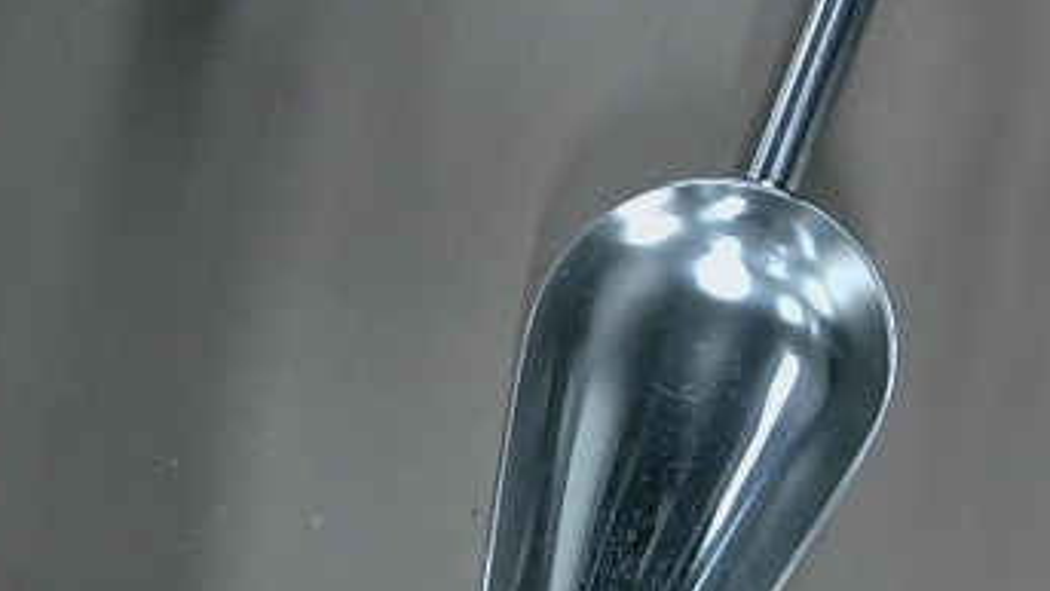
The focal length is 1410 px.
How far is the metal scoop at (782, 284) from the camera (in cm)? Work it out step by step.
Real size ≈ 7.9 cm
Endpoints: (641, 196), (896, 355)
Size in pixels = √((896 − 641)² + (355 − 196)²) = 301 px
Distance from the camera = focal length × real size / size in pixels = 1410 × 7.9 / 301 = 37.0 cm
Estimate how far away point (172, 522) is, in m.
0.40
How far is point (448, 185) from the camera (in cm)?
40.7
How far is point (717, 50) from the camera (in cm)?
41.1
